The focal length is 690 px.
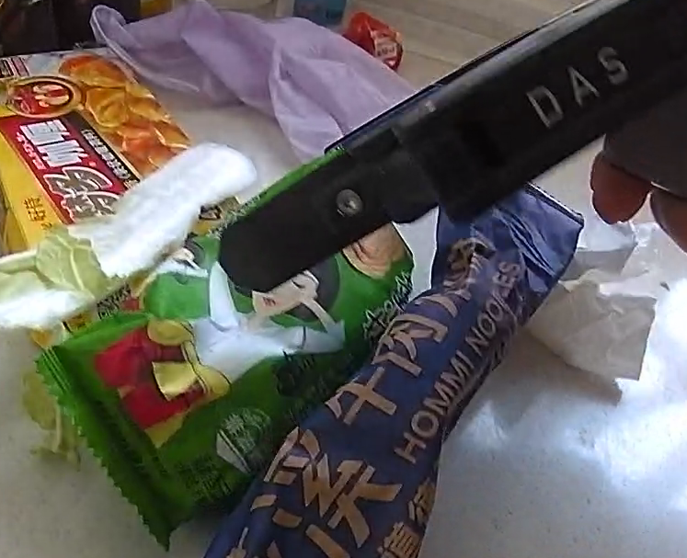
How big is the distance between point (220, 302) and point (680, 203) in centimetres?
11.9

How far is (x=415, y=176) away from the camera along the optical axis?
0.14m

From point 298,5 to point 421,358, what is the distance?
293 millimetres

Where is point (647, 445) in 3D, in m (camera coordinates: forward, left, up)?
(0.233, -0.116, -0.056)

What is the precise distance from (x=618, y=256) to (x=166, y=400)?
0.17 metres

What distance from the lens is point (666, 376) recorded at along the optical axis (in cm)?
26.2

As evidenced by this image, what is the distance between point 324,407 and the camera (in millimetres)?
159

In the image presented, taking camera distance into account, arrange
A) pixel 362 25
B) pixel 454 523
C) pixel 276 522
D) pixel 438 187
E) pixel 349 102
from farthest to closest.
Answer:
pixel 362 25, pixel 349 102, pixel 454 523, pixel 276 522, pixel 438 187

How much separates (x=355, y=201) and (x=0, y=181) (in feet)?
0.48

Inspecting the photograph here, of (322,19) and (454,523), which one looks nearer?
(454,523)

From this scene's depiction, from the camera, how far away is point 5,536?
15.9 cm

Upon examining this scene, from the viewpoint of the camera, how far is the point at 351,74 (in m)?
0.33

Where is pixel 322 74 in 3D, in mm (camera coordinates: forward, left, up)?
(325, 8, 100)

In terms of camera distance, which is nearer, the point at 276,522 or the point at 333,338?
the point at 276,522

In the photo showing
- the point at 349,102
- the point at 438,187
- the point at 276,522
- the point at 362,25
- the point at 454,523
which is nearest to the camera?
the point at 438,187

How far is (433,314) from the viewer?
17.6 centimetres

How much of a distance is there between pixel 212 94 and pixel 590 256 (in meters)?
0.19

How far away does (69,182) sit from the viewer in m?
0.23

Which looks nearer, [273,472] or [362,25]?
[273,472]

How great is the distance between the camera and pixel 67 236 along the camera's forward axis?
0.621 ft

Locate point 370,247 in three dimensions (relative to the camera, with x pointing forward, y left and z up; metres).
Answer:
(0.204, -0.008, 0.009)

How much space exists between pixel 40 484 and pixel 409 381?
0.11 m

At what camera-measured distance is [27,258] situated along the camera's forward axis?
0.18 metres
